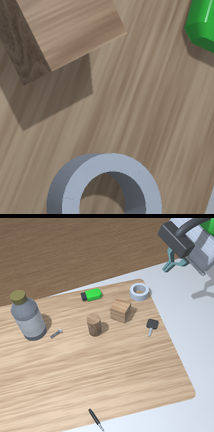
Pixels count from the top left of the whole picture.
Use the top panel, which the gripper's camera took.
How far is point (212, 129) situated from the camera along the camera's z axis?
26.3cm

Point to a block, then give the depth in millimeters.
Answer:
(54, 17), 189 millimeters

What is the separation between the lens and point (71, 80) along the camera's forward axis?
23.0 centimetres

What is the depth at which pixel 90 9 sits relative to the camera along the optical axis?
0.196 meters

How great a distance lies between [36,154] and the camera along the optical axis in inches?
8.60
